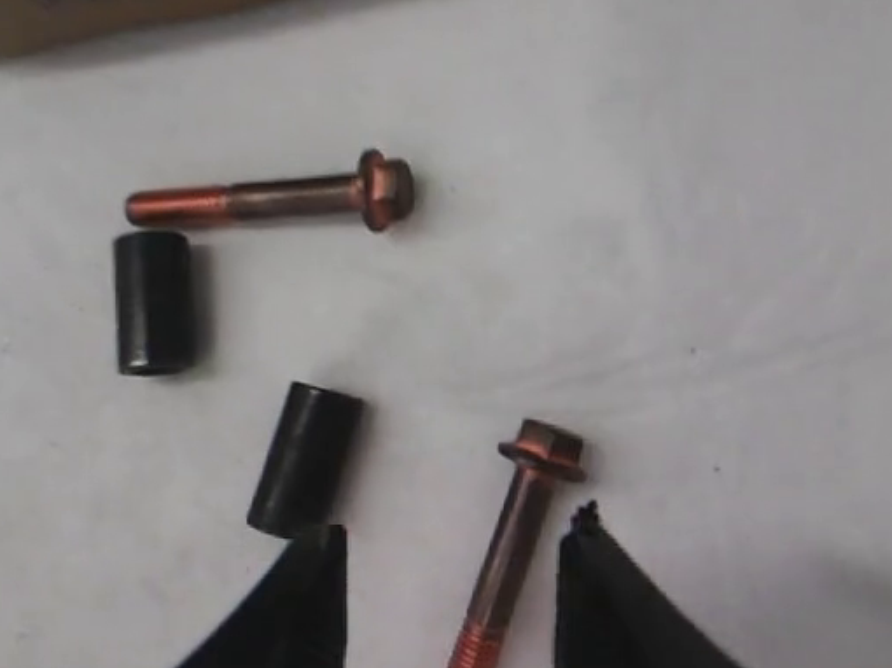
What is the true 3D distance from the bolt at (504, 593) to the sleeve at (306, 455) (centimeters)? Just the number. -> 5.1
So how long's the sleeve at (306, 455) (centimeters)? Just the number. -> 3.3
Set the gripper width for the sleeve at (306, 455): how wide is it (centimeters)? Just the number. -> 1.8
